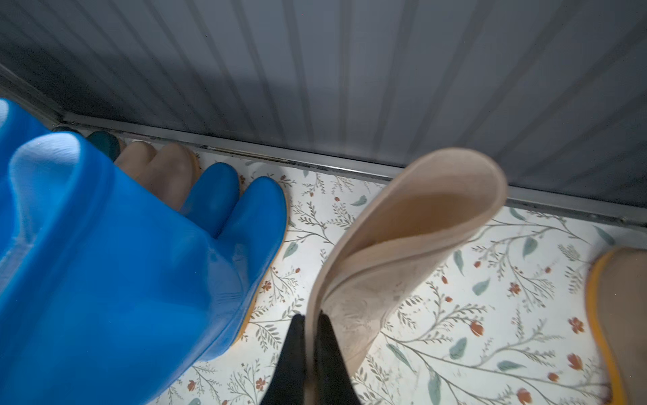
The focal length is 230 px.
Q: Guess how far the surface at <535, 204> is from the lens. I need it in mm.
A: Approximately 341 millimetres.
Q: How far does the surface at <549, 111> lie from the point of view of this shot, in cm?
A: Approximately 24.6 centimetres.
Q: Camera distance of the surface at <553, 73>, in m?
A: Approximately 0.212 metres.
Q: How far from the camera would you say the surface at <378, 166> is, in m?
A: Approximately 0.398 metres.
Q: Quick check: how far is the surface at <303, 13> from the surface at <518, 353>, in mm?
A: Approximately 438 millimetres.
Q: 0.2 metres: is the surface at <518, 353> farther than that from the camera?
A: Yes.
